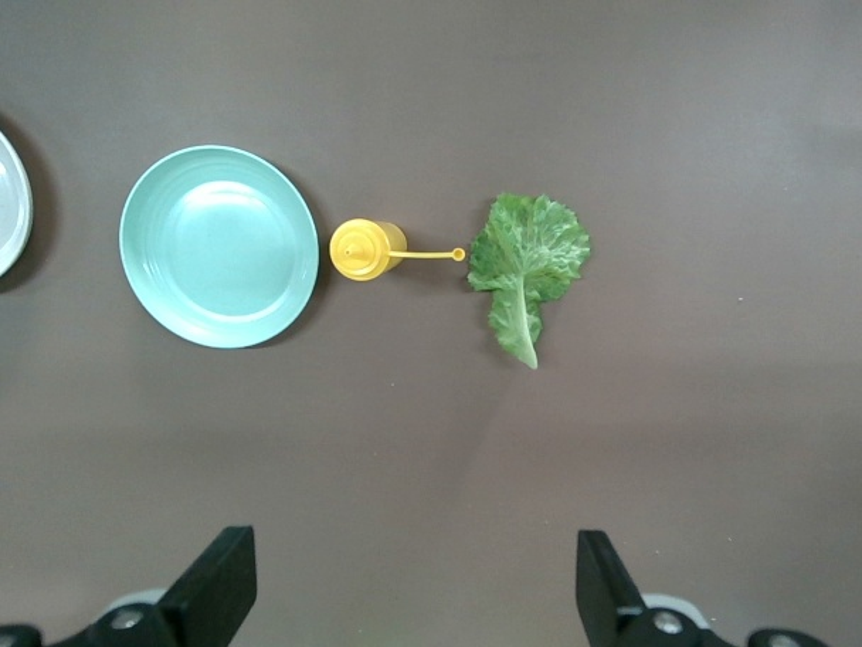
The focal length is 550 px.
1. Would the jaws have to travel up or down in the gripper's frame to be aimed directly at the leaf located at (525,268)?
You'd move up.
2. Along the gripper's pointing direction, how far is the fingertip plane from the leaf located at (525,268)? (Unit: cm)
39.7 centimetres ahead.
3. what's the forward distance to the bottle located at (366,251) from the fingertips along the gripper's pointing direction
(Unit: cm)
26.9 centimetres from the fingertips.
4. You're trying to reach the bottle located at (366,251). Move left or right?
Left, judging by the image.
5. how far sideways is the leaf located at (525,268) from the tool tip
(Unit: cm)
My estimate is 8.2 centimetres right.
